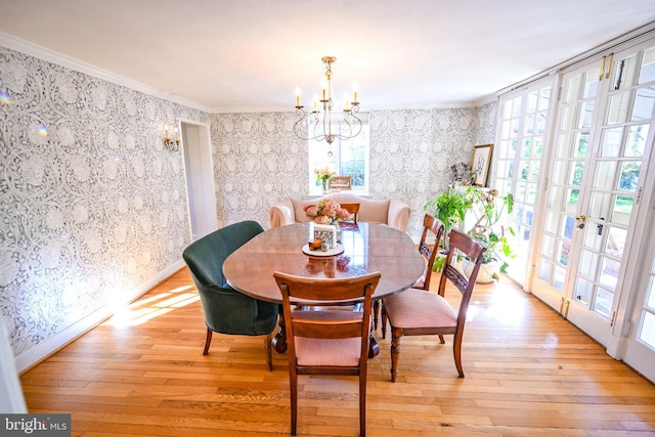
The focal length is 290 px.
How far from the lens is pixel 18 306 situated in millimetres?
2010

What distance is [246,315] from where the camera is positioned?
1826 millimetres

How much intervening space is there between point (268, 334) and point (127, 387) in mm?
985

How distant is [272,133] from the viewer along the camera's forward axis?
15.7ft

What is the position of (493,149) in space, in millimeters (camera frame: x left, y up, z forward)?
(-2224, 917, 3867)

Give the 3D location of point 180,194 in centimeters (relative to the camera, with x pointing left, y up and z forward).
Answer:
(201, 32, 396)

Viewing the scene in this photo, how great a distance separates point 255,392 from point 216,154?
159 inches

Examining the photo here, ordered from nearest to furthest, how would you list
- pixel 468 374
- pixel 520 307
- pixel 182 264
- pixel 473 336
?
1. pixel 468 374
2. pixel 473 336
3. pixel 520 307
4. pixel 182 264

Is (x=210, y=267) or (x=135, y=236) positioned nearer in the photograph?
(x=210, y=267)

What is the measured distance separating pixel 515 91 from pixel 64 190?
4563mm

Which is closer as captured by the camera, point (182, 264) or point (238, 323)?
point (238, 323)

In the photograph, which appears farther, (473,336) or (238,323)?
(473,336)

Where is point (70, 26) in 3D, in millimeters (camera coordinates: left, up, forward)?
(1594, 1192, 1791)

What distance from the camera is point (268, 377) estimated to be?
6.44 feet

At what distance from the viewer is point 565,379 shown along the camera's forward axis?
192 centimetres

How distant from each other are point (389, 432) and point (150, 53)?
120 inches

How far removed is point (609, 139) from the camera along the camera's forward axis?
2.22 m

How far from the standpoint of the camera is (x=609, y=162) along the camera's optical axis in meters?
2.21

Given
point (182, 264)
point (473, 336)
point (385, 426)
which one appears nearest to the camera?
point (385, 426)

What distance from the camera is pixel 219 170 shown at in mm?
4973

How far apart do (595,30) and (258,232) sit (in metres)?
2.95

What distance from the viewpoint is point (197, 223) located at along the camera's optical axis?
5184 millimetres

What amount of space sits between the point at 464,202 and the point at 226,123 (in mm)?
3837
